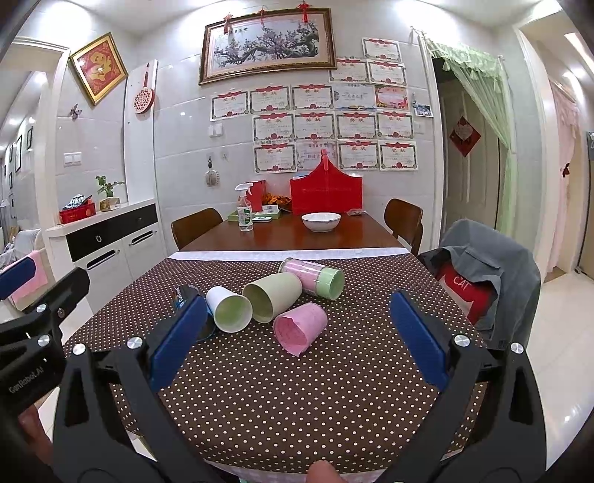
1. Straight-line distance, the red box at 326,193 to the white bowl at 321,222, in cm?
40.9 cm
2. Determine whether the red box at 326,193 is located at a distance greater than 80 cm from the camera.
yes
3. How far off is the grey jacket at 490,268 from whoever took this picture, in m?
0.503 m
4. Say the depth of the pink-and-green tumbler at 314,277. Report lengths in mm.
459 mm
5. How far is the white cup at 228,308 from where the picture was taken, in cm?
38.5 cm
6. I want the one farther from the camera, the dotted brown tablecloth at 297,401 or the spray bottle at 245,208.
the spray bottle
